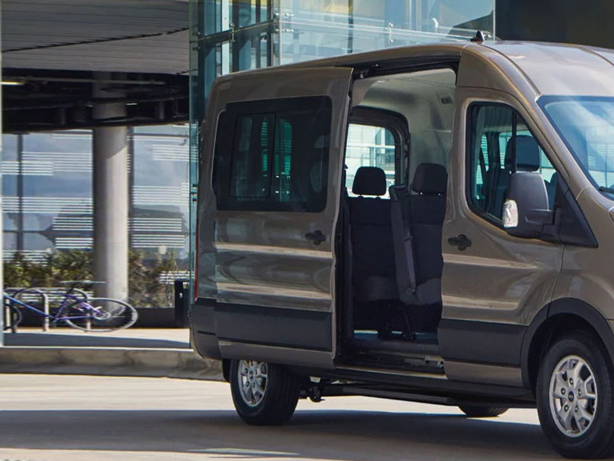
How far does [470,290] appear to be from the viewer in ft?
32.9

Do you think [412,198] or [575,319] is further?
[412,198]

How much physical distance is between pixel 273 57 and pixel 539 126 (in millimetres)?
8556

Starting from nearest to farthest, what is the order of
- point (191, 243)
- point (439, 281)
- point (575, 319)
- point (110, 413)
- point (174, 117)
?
point (575, 319), point (439, 281), point (110, 413), point (191, 243), point (174, 117)

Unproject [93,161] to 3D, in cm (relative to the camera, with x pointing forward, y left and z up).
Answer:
(3821, 450, 145)

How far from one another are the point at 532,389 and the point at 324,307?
1828 millimetres

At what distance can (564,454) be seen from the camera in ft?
30.9

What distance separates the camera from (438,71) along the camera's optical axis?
37.6ft

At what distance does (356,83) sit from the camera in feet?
36.8

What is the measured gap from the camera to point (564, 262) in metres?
9.40

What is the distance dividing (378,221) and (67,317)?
66.5ft

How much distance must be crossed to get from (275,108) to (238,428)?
213cm

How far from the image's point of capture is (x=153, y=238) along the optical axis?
46.9 metres

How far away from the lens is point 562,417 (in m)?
9.43

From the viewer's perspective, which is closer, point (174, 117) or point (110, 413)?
point (110, 413)

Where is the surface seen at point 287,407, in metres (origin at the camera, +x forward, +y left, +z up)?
(11.93, 0.13, -1.17)

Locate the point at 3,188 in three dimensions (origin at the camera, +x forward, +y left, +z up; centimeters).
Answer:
(4693, 783, 108)

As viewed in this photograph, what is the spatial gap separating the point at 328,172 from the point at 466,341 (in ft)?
5.48

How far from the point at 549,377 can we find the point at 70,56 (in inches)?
766

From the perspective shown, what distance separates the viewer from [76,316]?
31.2m

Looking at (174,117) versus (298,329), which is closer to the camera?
(298,329)

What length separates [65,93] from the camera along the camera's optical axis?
3459 centimetres

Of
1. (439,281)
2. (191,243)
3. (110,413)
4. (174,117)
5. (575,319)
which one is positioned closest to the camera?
(575,319)
